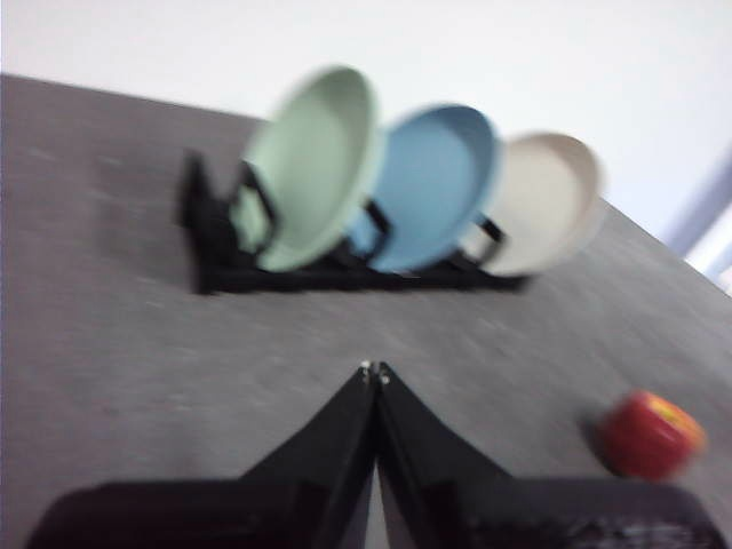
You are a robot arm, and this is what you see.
Query: From this vantage point, how far off is the point at (426, 303) in cm? Just the number.
Result: 55.1
Query: From this vantage point, how far off is the point at (331, 118) in cm? Just the number.
Result: 49.4
Query: From this vantage point, how far off is the point at (209, 206) in cm? Just the number.
Result: 44.2
Query: From this vantage point, how far off is the apple @ (650, 432) in cm? Just the number.
Result: 41.7
Query: From this vantage point, how far off is the point at (6, 341) in cm? Just the number.
Result: 35.0
